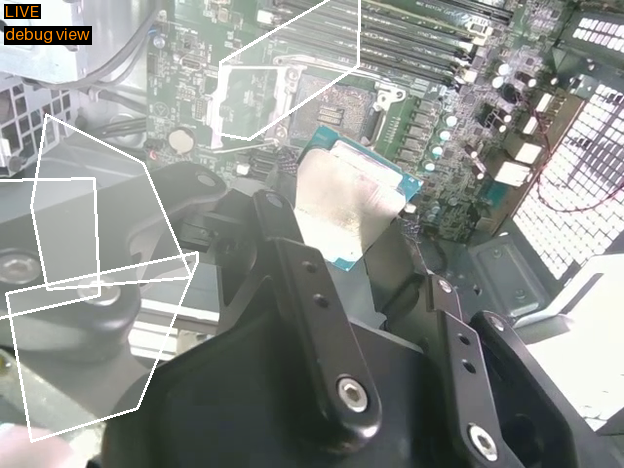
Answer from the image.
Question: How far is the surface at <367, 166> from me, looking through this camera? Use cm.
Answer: 13.9 cm

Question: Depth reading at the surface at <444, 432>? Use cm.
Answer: 6.9 cm

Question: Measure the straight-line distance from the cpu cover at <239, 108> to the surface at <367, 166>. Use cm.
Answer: 19.6 cm

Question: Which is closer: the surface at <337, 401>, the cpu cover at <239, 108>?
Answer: the surface at <337, 401>

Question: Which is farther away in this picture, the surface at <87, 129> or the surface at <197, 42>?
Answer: the surface at <87, 129>

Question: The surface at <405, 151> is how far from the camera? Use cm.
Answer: 31.6 cm

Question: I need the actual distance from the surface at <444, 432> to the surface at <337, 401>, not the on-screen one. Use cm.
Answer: 2.3 cm

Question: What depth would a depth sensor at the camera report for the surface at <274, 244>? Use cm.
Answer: 8.9 cm

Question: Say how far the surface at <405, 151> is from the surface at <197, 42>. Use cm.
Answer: 17.8 cm

